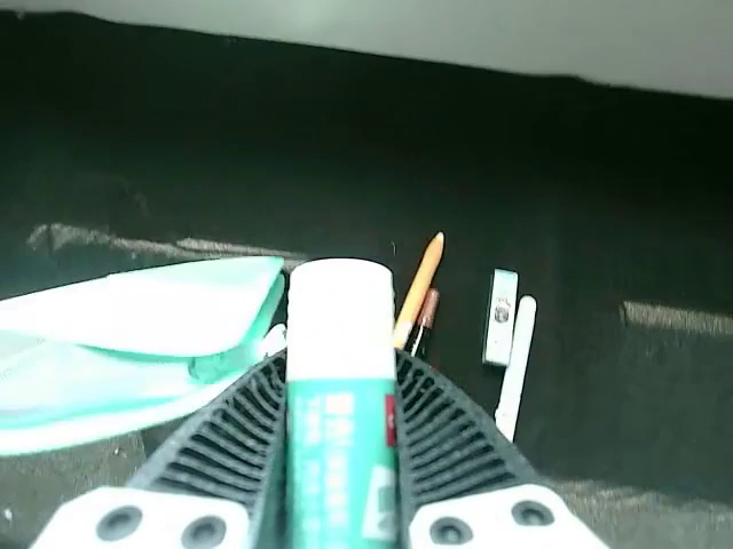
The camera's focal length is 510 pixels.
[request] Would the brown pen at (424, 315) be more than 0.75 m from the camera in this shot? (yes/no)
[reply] no
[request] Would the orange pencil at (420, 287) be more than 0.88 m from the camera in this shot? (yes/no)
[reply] no
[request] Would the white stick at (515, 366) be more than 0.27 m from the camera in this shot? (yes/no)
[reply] yes
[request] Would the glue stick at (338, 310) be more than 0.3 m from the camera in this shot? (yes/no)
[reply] no
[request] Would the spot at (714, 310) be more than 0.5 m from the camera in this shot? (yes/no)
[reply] no
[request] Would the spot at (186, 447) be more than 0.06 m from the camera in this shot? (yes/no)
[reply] yes
